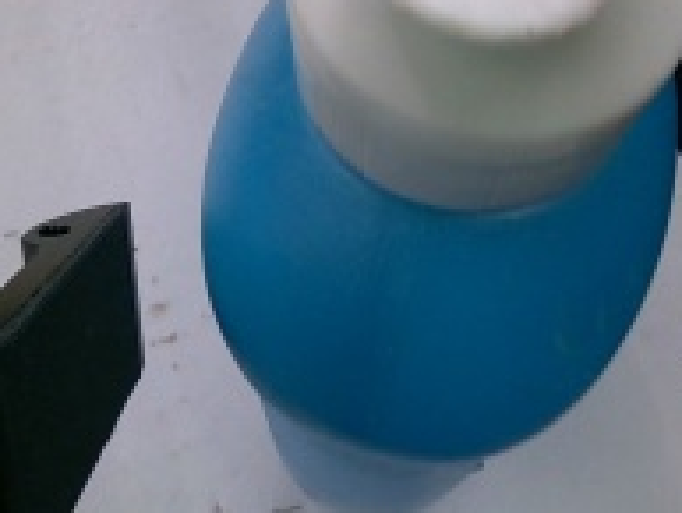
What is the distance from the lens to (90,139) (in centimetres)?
26.4

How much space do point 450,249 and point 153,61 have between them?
0.207 meters

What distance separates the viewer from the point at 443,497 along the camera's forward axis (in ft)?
0.729

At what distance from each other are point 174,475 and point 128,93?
132 millimetres

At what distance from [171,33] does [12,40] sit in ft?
0.189

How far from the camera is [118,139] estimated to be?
0.865 ft

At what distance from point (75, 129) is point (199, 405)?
4.17 inches

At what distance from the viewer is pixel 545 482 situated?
22.7 cm

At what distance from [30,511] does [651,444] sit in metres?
0.200

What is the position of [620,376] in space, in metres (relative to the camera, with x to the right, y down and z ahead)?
(0.086, 0.037, 0.237)

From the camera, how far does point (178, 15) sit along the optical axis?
0.922ft

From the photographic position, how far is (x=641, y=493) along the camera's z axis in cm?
22.6

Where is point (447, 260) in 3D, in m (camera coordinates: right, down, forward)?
(0.013, 0.000, 0.097)

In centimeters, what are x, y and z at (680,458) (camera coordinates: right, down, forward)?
(10.1, 6.0, 22.9)

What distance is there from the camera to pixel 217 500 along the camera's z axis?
8.84 inches

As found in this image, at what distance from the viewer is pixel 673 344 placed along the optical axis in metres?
0.240

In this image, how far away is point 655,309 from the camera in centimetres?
24.4
